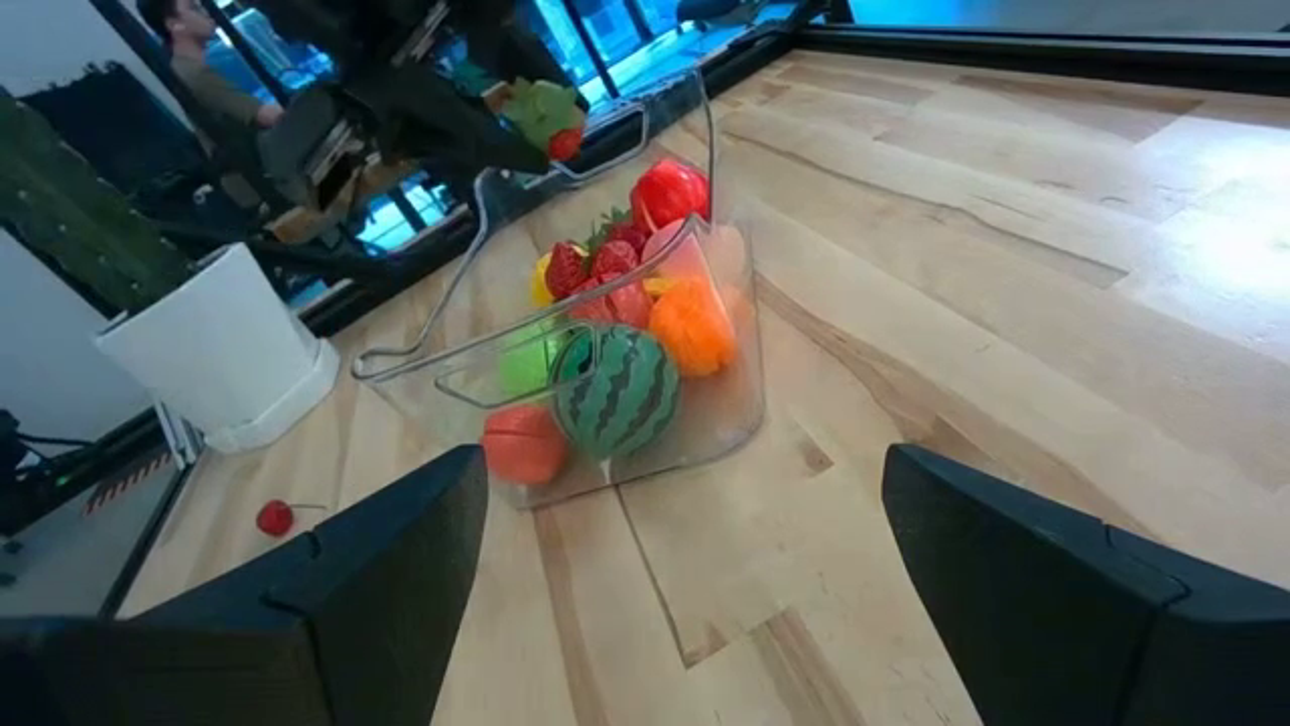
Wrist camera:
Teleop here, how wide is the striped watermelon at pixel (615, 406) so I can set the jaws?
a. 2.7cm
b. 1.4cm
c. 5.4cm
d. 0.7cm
c

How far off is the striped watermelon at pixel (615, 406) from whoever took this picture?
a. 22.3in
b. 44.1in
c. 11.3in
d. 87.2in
c

